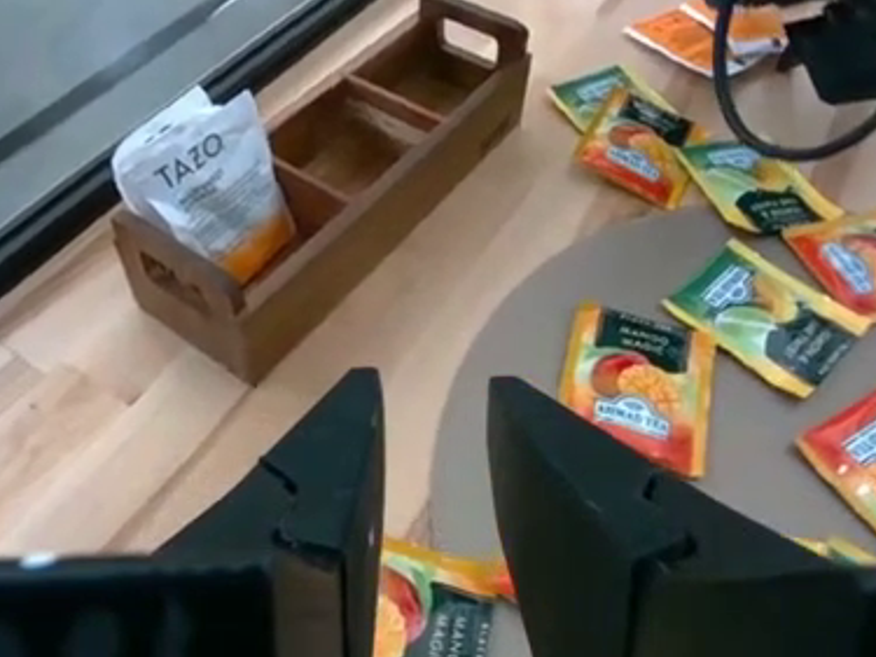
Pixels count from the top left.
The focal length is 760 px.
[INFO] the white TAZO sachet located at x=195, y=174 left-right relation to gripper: left
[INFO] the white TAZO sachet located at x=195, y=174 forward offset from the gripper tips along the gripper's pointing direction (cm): 23.0
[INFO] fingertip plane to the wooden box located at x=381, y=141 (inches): 12.5
